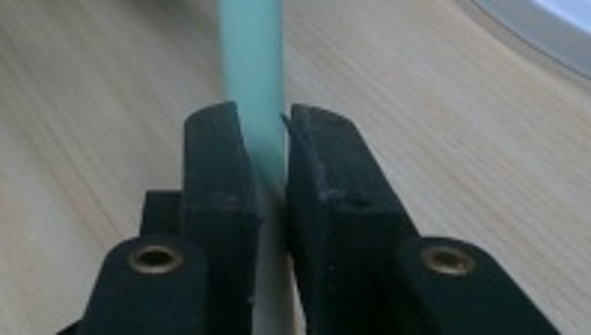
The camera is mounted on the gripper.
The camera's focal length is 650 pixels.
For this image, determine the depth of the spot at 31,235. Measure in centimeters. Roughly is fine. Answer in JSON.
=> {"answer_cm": 14}
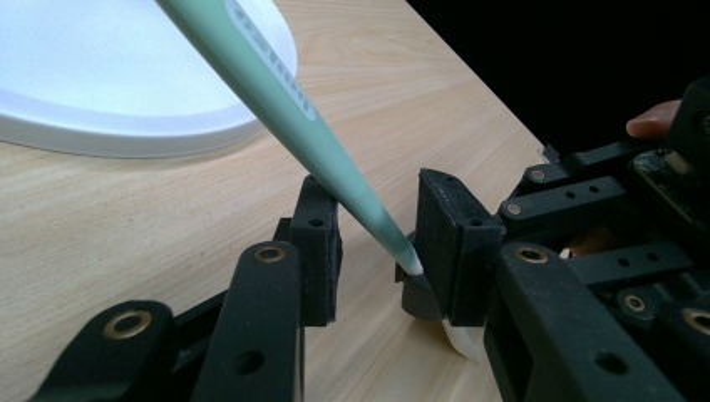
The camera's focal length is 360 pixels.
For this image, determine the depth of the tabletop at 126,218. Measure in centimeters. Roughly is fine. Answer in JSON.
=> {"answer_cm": 13}
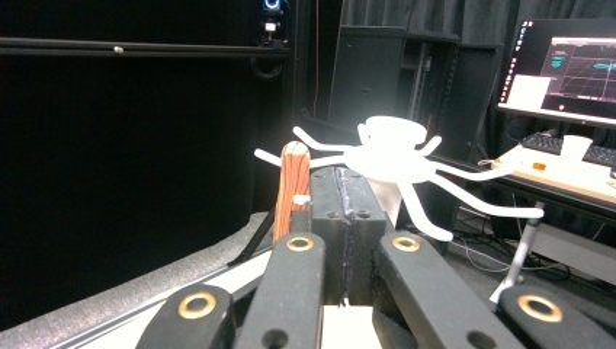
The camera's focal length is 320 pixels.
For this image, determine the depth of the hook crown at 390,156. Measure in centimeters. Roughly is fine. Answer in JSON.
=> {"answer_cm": 13}
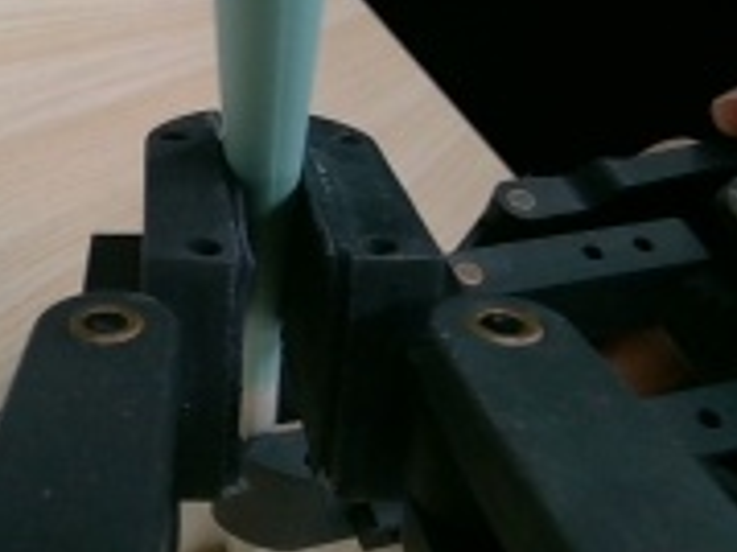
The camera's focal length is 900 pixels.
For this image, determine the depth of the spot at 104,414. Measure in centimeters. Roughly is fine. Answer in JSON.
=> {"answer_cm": 6}
